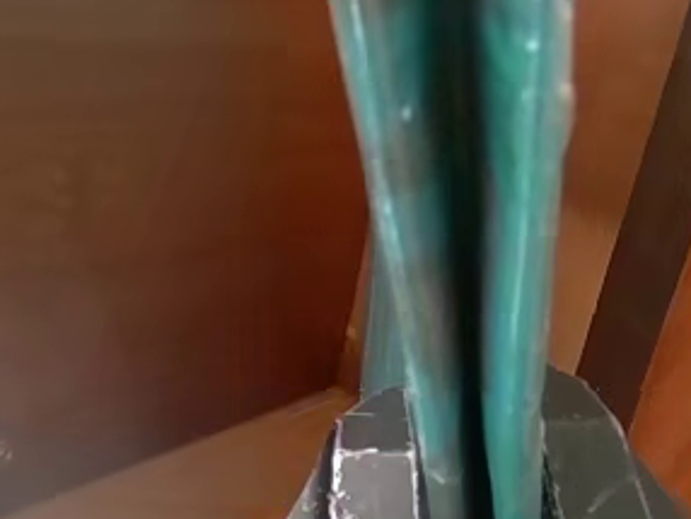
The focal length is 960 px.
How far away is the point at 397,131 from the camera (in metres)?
0.062

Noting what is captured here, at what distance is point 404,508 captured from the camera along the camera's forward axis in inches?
2.75

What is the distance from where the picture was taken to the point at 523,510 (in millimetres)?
66

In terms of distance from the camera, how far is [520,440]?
0.212 feet

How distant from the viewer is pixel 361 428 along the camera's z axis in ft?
0.260

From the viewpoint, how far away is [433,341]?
6.4 cm

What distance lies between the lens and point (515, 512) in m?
0.066
